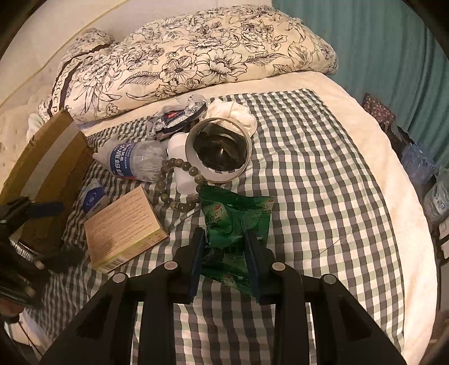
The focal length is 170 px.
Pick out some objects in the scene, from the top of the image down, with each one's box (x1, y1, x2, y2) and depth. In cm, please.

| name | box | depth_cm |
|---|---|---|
| crumpled white tissue | [205, 99, 257, 136] | 25.7 |
| roll of tape | [185, 117, 252, 183] | 22.3 |
| white bottle | [168, 133, 197, 195] | 21.7 |
| clear plastic bottle | [93, 134, 167, 182] | 22.2 |
| beaded bracelet | [155, 158, 206, 213] | 22.9 |
| beige cardboard box | [84, 186, 168, 273] | 17.5 |

